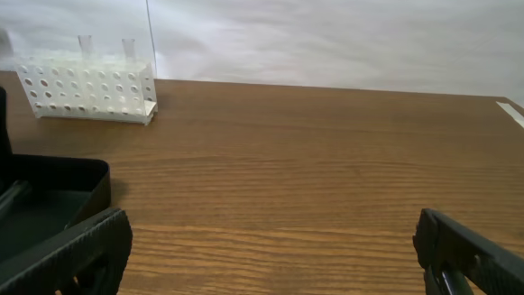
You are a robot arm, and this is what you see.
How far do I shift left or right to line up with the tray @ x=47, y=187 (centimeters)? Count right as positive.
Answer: -26.6
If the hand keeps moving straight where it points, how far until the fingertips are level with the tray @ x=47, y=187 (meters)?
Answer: 0.158
